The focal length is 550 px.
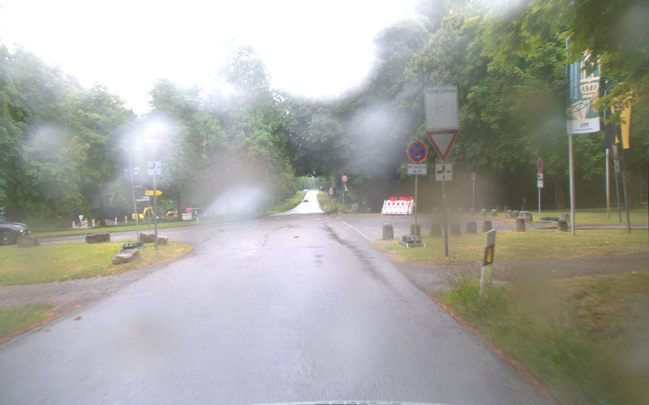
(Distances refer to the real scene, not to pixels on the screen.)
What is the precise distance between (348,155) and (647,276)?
133ft

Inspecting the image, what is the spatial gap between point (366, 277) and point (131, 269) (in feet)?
20.5

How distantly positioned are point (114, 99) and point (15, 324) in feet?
147

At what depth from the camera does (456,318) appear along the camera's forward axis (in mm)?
6907

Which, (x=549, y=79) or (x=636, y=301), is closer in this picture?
(x=636, y=301)

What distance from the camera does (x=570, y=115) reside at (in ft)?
59.7

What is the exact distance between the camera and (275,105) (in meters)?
55.4

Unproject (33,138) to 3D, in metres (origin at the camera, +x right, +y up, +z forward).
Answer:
(-22.77, 4.48, 42.02)

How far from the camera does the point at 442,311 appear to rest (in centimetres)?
739

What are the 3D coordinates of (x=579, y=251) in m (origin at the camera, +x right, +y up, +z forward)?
(6.13, -1.23, 13.42)

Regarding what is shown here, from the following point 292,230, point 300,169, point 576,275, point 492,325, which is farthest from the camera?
point 300,169

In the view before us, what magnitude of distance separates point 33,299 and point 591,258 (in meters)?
11.8

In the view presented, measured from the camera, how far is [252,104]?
5646 centimetres

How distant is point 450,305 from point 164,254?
33.2ft

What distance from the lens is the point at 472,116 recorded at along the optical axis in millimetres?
44538

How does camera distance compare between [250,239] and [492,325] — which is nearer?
[492,325]

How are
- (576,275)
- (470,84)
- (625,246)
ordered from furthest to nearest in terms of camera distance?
(470,84), (625,246), (576,275)

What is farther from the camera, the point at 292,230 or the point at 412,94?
the point at 412,94

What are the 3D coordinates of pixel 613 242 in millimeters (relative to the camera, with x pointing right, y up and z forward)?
(7662, -1123, 14735)

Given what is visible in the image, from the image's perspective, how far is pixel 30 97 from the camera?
140ft

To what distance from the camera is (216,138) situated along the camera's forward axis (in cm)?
5046

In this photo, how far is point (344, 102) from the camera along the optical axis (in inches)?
1991

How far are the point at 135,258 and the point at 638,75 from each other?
538 inches
